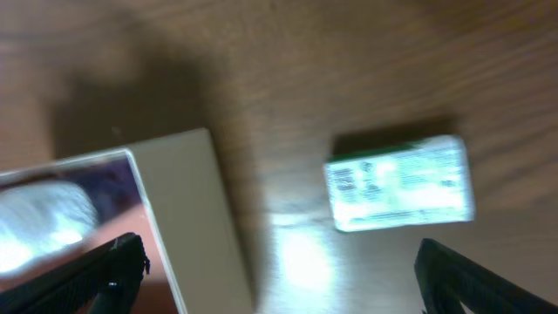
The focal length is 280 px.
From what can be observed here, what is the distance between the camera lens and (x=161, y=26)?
0.235 metres

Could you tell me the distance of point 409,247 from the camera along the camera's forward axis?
0.223 metres

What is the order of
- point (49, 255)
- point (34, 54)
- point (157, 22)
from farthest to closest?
point (34, 54)
point (157, 22)
point (49, 255)

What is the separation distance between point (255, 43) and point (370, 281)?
21.6 centimetres

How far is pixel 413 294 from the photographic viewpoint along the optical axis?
231mm

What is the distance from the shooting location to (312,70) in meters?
0.212

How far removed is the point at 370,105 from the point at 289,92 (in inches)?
2.45

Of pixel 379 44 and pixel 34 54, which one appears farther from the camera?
pixel 34 54

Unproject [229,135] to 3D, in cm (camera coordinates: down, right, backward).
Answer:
(-1.7, -4.0, -24.1)

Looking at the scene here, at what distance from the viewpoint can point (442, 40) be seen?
0.187 metres

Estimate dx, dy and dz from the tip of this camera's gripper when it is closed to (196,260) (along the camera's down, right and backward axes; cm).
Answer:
(3.7, -5.5, -10.0)

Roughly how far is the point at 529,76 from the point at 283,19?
16.7 centimetres

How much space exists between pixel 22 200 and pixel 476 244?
307mm

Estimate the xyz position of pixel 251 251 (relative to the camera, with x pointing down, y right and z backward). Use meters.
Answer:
(0.089, -0.023, -0.261)

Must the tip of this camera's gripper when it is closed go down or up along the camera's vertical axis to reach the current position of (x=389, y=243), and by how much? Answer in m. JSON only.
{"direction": "down", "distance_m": 0.036}

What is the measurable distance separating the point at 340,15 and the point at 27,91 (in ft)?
1.030

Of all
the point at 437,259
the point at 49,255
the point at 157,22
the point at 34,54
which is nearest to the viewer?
the point at 437,259

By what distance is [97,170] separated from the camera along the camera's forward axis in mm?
190

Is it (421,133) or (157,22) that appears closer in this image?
(421,133)

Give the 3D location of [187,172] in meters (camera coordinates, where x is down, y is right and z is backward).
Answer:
(0.012, -0.065, -0.205)

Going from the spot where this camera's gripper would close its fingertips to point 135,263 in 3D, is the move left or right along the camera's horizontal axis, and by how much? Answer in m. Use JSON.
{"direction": "left", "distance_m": 0.045}

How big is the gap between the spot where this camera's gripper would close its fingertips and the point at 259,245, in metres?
0.170

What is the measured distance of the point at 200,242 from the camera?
204mm

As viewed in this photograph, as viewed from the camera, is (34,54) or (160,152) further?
(34,54)

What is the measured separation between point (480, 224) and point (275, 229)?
0.517 ft

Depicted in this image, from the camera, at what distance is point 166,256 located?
170 millimetres

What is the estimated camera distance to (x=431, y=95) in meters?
0.196
